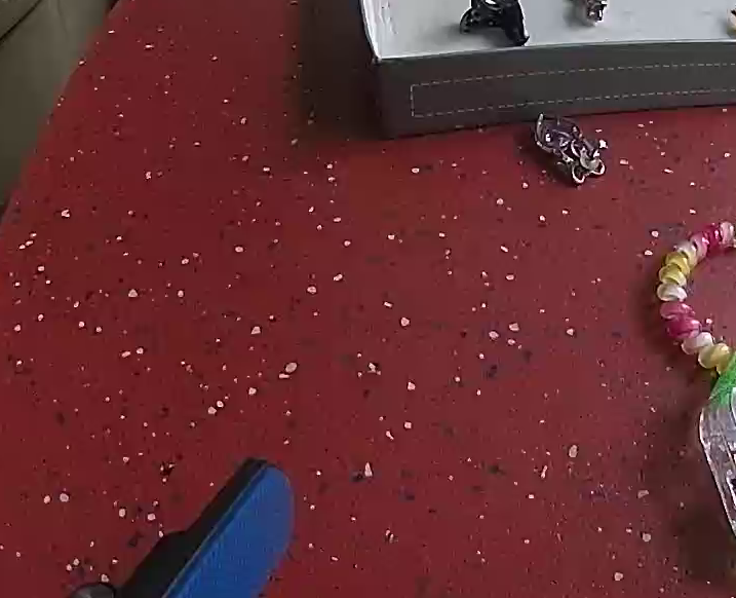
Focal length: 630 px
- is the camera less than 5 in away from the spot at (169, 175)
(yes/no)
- No
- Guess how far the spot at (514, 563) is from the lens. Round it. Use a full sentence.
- The spot at (514, 563) has a depth from the camera of 6 in.
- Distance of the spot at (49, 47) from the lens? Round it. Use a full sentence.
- Along the camera's viewing axis, the spot at (49, 47) is 31 in out.
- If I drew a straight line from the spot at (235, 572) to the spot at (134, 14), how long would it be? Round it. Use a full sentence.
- The estimated distance from the spot at (134, 14) to the spot at (235, 572) is 14 in.
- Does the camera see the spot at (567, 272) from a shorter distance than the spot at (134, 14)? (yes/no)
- Yes
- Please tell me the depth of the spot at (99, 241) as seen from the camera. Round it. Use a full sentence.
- As far as I can tell, the spot at (99, 241) is 9 in from the camera.
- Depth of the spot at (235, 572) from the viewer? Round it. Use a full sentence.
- The spot at (235, 572) sits 4 in from the camera.
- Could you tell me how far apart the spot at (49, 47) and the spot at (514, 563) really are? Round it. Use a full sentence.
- The distance separating the spot at (49, 47) and the spot at (514, 563) is roughly 36 in.
